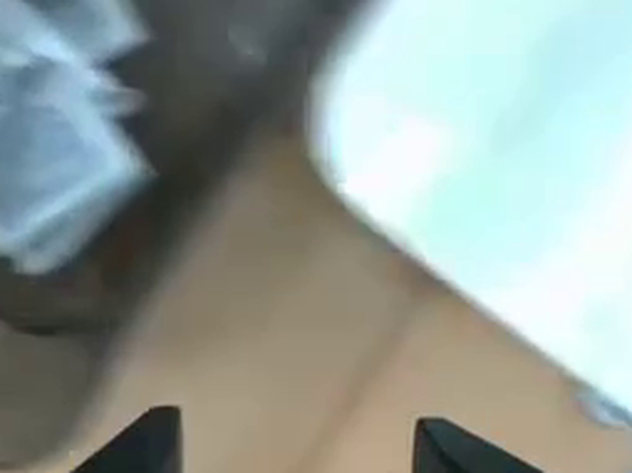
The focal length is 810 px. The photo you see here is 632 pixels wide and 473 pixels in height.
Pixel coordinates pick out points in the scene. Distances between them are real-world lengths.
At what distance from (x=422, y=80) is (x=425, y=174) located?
0.020 metres

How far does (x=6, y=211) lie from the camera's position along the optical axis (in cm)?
21.8

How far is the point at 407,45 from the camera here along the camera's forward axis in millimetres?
178

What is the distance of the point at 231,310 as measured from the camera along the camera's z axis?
25.7cm

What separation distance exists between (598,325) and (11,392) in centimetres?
15.1

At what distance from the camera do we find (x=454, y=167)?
0.598 ft

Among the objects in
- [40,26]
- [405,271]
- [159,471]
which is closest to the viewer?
[159,471]

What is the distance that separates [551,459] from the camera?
283 millimetres

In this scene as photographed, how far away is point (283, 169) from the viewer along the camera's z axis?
0.835 ft

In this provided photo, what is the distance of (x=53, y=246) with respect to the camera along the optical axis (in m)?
0.231

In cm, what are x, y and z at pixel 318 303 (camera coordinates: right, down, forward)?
(0.0, 2.2, 26.2)

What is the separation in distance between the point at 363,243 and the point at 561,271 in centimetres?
6.7

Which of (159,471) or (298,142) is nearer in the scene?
(159,471)

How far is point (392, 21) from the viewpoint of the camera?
177 mm

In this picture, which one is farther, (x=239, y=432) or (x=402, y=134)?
(x=239, y=432)

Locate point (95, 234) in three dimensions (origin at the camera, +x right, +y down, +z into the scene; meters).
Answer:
(-0.069, -0.001, 0.245)

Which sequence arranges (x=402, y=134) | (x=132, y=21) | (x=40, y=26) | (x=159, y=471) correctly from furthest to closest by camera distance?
(x=132, y=21) > (x=40, y=26) > (x=402, y=134) > (x=159, y=471)

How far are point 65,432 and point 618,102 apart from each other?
0.208m

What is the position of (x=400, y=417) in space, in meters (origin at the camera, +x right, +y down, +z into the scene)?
(0.028, 0.061, 0.272)

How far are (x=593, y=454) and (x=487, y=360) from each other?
0.054 meters

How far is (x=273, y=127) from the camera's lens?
252mm

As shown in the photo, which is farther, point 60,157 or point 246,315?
point 246,315

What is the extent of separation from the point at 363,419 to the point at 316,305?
4.3 centimetres
